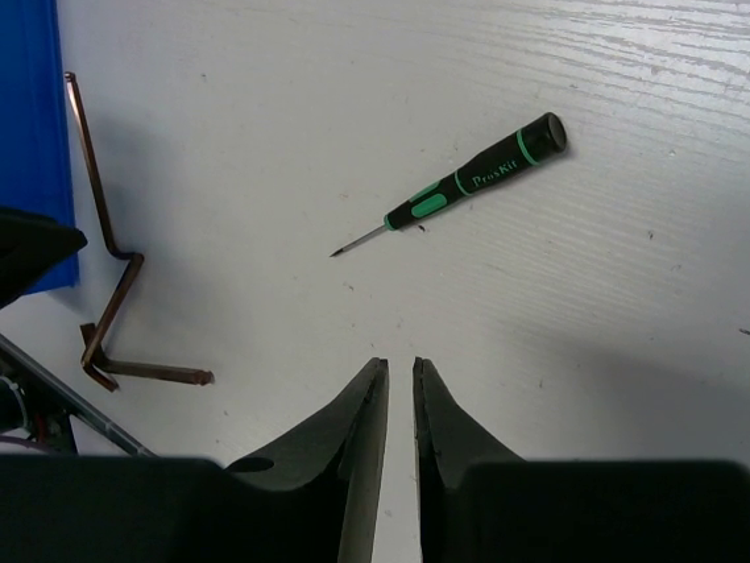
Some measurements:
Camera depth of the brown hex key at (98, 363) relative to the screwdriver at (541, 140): farther.
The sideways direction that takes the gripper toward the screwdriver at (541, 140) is right.
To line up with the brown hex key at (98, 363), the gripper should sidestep left.
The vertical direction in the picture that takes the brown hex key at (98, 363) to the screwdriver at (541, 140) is up.
